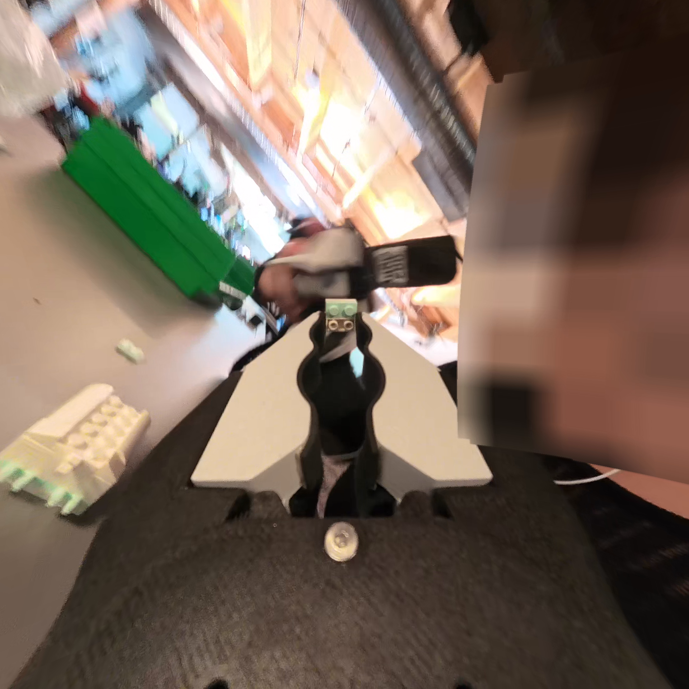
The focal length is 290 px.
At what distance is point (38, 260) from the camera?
205 millimetres

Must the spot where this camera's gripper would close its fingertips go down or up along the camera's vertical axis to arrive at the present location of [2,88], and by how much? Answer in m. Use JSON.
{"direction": "up", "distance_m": 0.274}

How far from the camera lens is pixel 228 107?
4947 mm

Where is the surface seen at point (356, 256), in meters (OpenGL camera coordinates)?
(0.009, 0.067, -0.220)

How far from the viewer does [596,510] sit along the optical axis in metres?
0.20

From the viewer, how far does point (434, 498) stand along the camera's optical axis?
0.06 metres

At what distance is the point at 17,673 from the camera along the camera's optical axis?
7.0cm

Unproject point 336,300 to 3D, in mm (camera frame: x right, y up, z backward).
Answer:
(-4, 22, -145)

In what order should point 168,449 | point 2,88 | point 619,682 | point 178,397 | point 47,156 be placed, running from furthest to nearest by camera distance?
point 47,156, point 2,88, point 178,397, point 168,449, point 619,682

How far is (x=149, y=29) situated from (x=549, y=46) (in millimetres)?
6039

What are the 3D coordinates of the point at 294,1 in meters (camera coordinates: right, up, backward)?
(-0.558, 3.849, -3.244)

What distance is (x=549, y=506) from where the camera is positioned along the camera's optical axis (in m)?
0.06

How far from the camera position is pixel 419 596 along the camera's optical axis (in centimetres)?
4.4

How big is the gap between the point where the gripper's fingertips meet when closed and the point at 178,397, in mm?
154

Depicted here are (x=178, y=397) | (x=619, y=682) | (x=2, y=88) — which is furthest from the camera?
(x=2, y=88)

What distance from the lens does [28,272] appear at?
186 mm

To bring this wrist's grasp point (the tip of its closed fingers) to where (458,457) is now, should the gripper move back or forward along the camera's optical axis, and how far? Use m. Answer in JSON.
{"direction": "back", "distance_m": 0.083}

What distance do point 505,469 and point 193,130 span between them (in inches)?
260.09

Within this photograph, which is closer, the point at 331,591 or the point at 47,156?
the point at 331,591

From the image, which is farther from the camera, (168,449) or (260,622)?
(168,449)

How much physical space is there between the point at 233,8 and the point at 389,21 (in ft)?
13.09

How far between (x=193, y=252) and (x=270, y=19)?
5329 mm

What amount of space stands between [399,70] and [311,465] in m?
2.83

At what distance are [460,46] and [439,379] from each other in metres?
2.58

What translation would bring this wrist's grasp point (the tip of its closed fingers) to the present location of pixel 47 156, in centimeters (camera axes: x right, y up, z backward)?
(-41.9, 25.1, -25.6)

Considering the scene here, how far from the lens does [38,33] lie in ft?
1.09

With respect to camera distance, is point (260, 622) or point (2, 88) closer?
point (260, 622)
